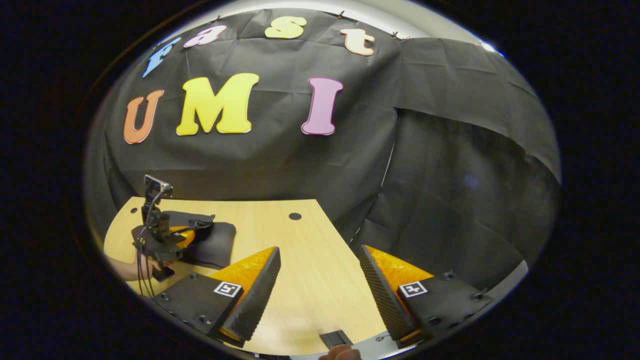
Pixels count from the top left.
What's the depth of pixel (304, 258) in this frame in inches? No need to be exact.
About 18in
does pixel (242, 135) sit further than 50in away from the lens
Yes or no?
No
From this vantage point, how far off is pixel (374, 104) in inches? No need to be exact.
About 26in
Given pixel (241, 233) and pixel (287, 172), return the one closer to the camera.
Pixel (241, 233)
